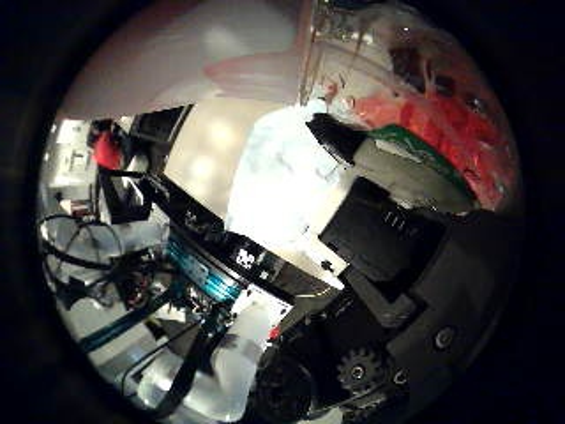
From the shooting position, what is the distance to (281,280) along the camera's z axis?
3.730 feet

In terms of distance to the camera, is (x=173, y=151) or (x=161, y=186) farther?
(x=161, y=186)

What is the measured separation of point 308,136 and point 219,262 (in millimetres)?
407

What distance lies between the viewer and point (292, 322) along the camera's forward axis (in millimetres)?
1162

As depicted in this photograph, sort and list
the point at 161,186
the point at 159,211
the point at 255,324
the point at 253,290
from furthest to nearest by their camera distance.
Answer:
the point at 161,186
the point at 159,211
the point at 253,290
the point at 255,324

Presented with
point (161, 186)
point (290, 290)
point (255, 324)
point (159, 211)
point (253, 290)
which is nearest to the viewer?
point (255, 324)

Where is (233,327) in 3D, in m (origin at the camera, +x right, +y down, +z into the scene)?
(-0.117, 0.293, 0.250)

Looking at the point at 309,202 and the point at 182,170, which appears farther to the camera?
the point at 182,170

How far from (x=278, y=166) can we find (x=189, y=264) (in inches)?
16.25

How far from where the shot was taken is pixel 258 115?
1.172 ft

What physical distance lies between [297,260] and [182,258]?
38.3 cm

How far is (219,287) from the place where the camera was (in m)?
0.36

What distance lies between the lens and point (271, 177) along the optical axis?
343 millimetres

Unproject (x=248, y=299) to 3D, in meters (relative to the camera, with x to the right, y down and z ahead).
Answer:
(-0.093, 0.254, 0.328)

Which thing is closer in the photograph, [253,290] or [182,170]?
[253,290]

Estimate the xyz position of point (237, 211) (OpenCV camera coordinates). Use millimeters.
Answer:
(-128, 5, 382)

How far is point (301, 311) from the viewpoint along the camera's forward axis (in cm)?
113.4

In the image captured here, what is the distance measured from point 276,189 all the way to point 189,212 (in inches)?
12.71

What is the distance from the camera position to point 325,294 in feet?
3.54

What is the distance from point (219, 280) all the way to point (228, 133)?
463 millimetres

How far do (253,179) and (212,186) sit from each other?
0.15 metres

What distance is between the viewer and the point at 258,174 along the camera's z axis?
0.35 m

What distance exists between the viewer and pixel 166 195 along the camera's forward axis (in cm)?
68.3
